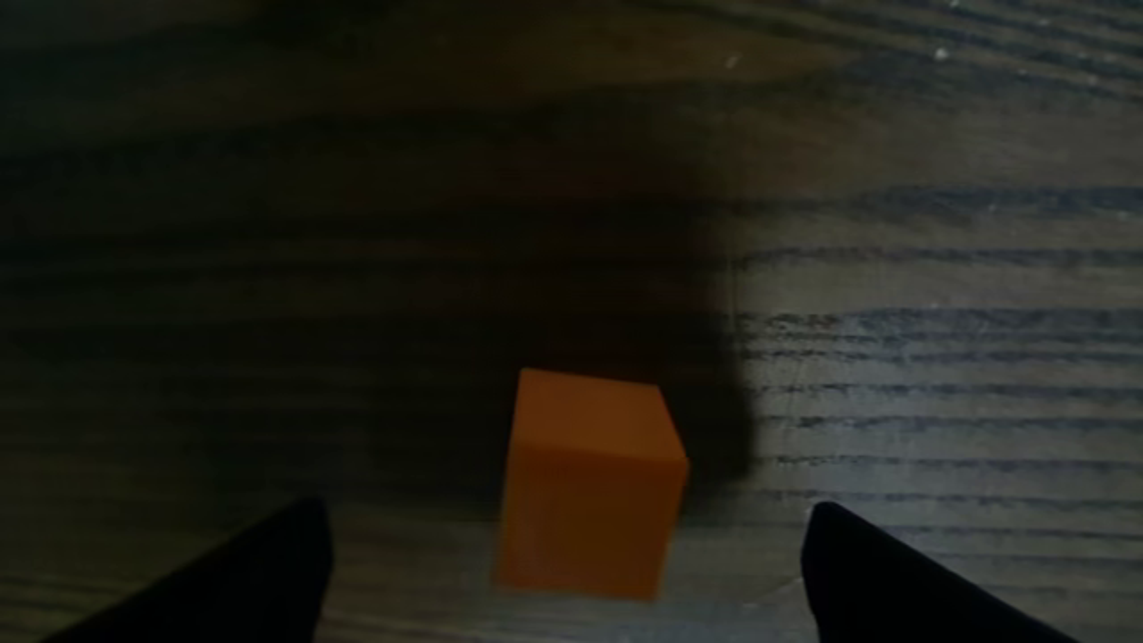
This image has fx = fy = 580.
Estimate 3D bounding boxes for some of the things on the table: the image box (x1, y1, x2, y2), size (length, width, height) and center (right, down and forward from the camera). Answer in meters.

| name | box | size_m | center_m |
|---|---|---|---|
| orange cube | [495, 370, 688, 600] | [0.026, 0.025, 0.026] | [0.002, 0.025, 0.097] |

